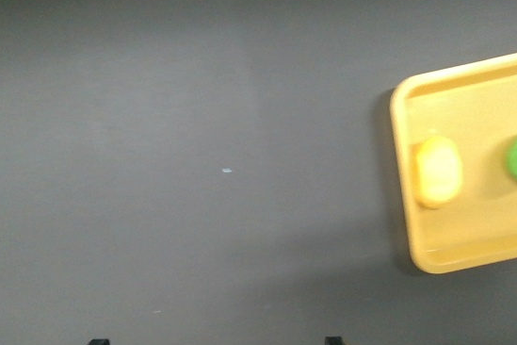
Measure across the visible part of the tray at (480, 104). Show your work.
Actual size: about 26.8 cm
Edge pixels: (463, 65), (490, 262)
Size in pixels = sqrt((490 - 463)^2 + (262 - 65)^2) = 199 px
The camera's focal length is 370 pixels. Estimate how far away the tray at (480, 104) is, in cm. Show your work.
Distance = focal length * actual size / size in pixels = 370 * 26.8 / 199 = 49.8 cm
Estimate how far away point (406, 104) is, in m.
0.48
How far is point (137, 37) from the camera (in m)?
0.47
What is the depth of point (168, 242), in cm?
51.1
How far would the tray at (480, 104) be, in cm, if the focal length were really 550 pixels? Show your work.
Distance = focal length * actual size / size in pixels = 550 * 26.8 / 199 = 74.1 cm
